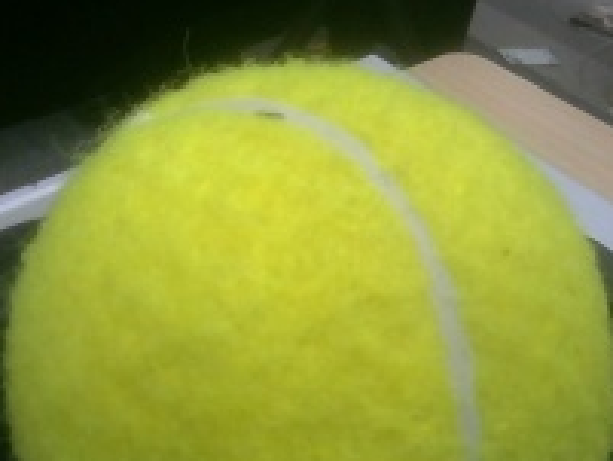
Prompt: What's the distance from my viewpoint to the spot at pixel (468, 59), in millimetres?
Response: About 518 mm from the camera.

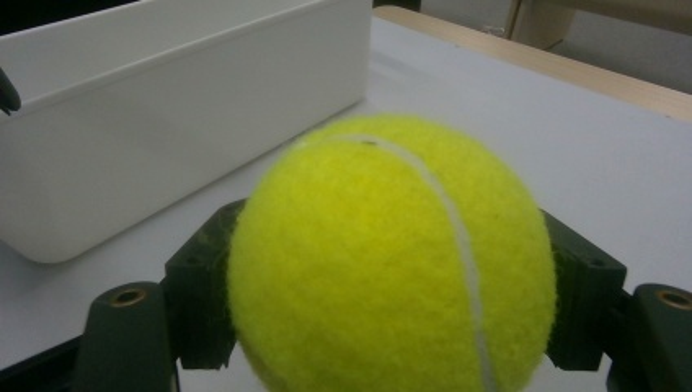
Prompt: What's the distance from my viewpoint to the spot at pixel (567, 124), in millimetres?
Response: About 281 mm from the camera.

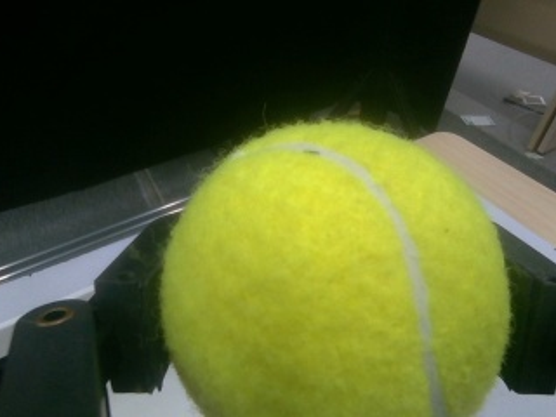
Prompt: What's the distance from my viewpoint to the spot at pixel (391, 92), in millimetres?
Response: About 1337 mm from the camera.

